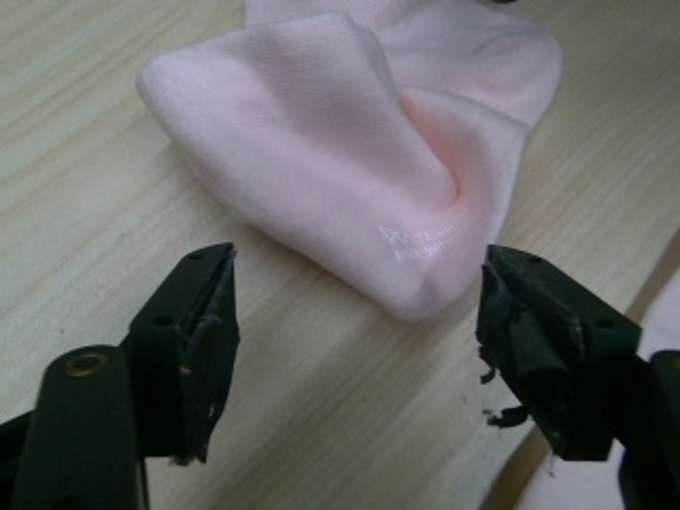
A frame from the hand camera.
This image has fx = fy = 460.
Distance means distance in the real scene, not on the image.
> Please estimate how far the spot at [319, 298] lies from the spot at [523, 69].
0.100 m
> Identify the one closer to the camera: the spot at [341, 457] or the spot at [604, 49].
the spot at [341, 457]
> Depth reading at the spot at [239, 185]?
0.107 m
